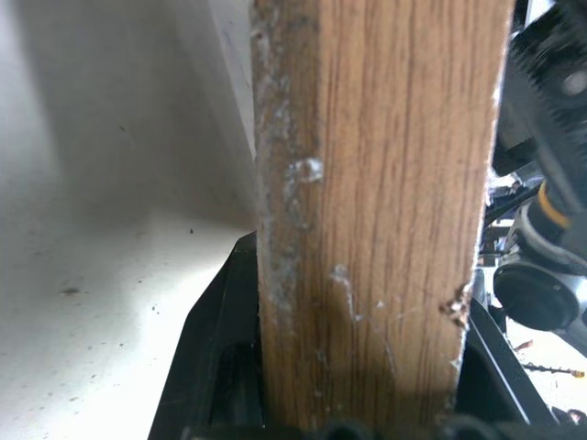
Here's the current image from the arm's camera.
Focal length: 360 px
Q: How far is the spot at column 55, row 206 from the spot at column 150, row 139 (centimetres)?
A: About 3.5 centimetres
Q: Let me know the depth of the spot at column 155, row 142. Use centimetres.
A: About 11.5 centimetres
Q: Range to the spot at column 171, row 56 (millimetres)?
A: About 124 millimetres
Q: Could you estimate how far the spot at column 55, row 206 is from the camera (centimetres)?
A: About 9.2 centimetres
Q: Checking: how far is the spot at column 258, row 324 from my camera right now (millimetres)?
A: About 63 millimetres
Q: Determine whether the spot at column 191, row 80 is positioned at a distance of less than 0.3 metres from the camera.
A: Yes
